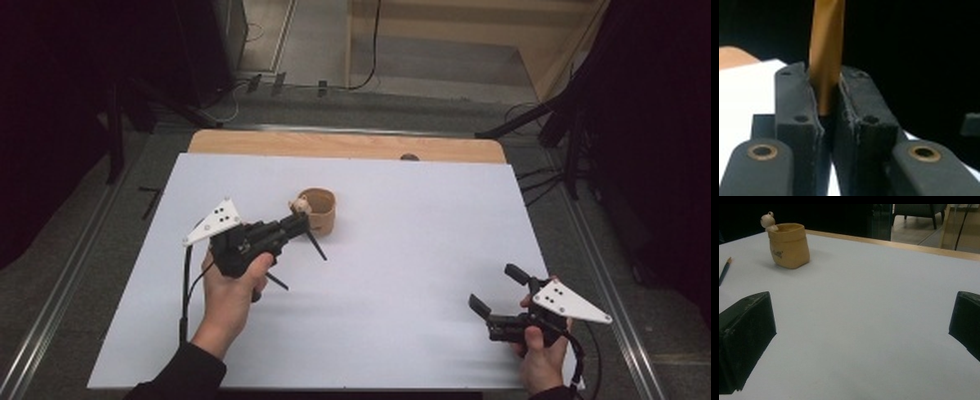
sensor-to-gold-brown pencil at (827, 23) distance (cm) = 9
the spot at (851, 171) depth estimate (cm) = 8
the spot at (726, 39) camera range (cm) = 151
depth at the spot at (883, 81) (cm) = 128
the spot at (757, 70) vs the spot at (938, 183) closest = spot at (938, 183)
